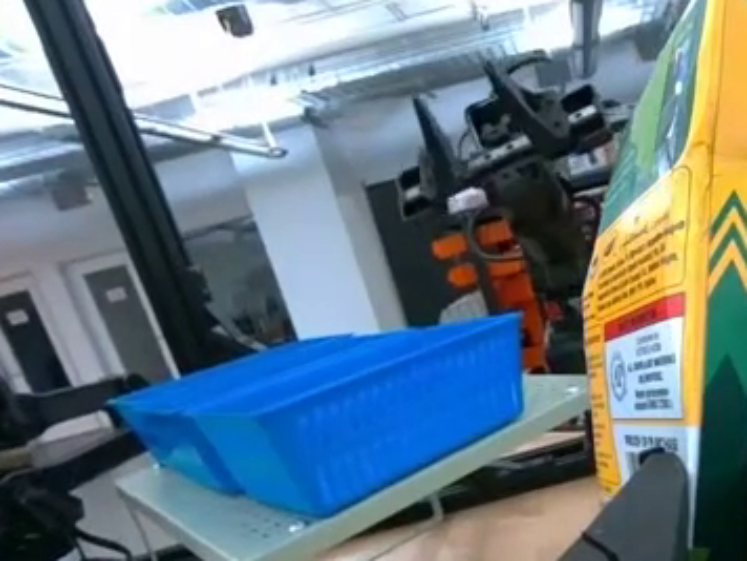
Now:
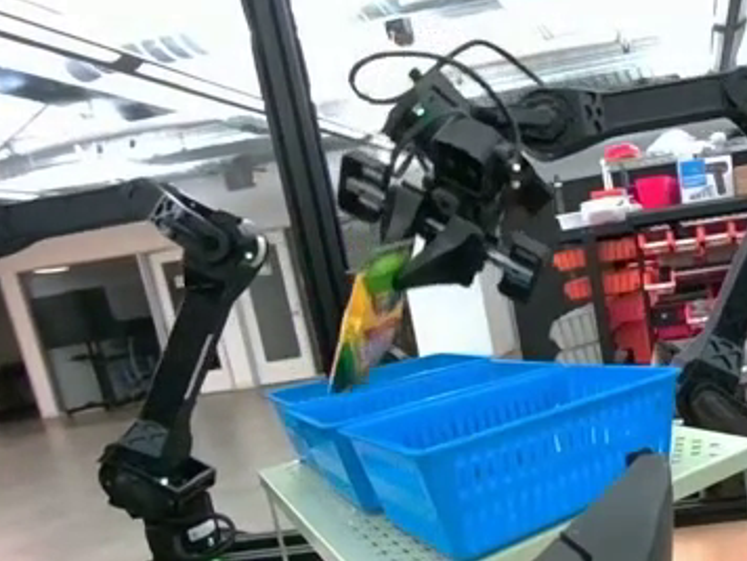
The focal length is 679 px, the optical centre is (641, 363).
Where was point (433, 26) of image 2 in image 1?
[272, 13]
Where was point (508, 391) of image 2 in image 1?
[357, 357]
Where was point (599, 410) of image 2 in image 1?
[442, 358]
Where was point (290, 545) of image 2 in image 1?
out of view
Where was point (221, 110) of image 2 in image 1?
[33, 119]
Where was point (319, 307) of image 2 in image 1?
[165, 309]
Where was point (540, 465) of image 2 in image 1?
[388, 415]
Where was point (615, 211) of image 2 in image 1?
hidden
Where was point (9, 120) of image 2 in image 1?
out of view
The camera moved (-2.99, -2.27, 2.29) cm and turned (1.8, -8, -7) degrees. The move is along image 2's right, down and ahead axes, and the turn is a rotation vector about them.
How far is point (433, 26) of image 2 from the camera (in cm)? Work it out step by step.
Same point in image 1: (272, 13)
Lens distortion: small
Corrected for the turn = (272, 13) rotated by (-1.8, 8, 7) degrees = (431, 25)
Parallax in x = 431 - 433 = -2 px, too small to triangulate
Depth ≈ 389.0 cm
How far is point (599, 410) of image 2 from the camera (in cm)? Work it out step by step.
Same point in image 1: (442, 358)
Lens distortion: small
Corrected for the turn = (442, 358) rotated by (-1.8, 8, 7) degrees = (542, 361)
Parallax in x = 542 - 599 = -57 px
Pixels from centre = 542 - 641 = -99 px
Depth = (focal length × move right - pixels from centre × move ahead) / parallax = (679 × (-2.99) - (-99) × 2.29) / (-57) = (-2030.21 - (-226.71)) / (-57) = -1803.5 / (-57) = 31.6 cm
